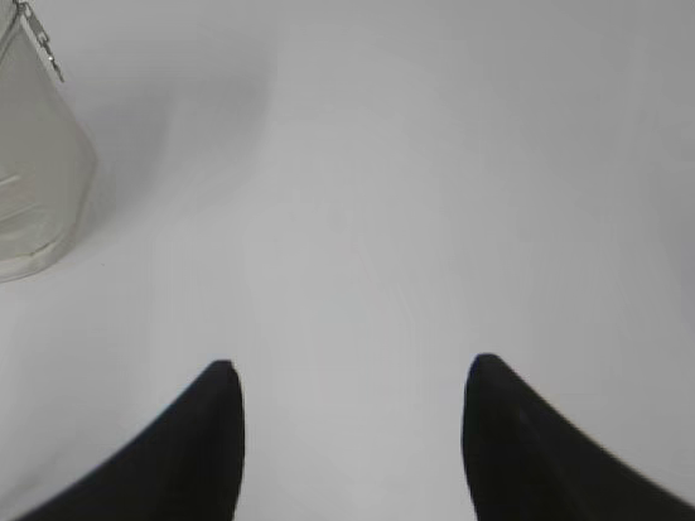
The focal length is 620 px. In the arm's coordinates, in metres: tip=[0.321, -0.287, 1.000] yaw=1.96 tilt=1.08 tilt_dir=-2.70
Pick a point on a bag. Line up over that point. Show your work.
Bag: pixel (23, 152)
Where the gripper would land: below the image
Gap right in the image ≈ -0.219 m
Gap up in the image ≈ 0.256 m
Image right, in the arm's axes = (cos(yaw), sin(yaw)) = (cos(1.96), sin(1.96)) = (-0.379, 0.925)
Image up, in the arm's axes = (-sin(yaw), cos(yaw)) = (-0.925, -0.379)
Move = gap right · image right + gap up · image up = -0.219 · (-0.379, 0.925) + 0.256 · (-0.925, -0.379) = (-0.154, -0.300) m
Goal = tip + move = (0.321, -0.287) + (-0.154, -0.300) = (0.167, -0.587) m
Length of the move = √((-0.154)² + (-0.300)²) = 0.337 m
Lined up before the move (within 0.02 m)? 0.337 ≥ 0.02, so no
